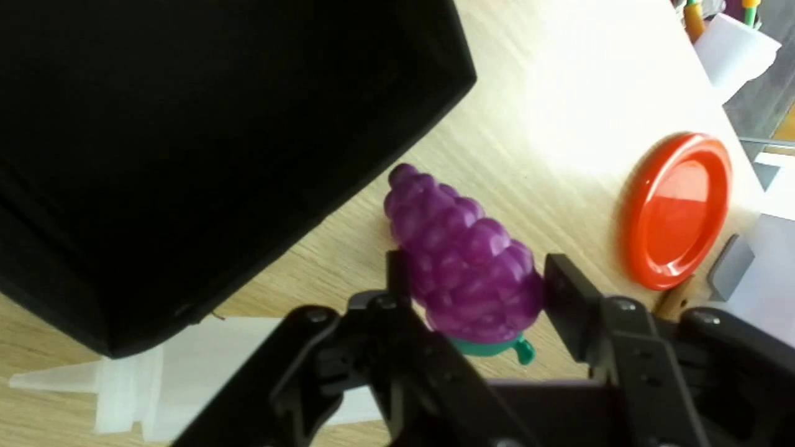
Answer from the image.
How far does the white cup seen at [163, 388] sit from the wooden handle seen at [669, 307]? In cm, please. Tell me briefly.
Around 41.9 cm.
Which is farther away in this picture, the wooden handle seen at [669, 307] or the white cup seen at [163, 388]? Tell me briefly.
Looks like the wooden handle.
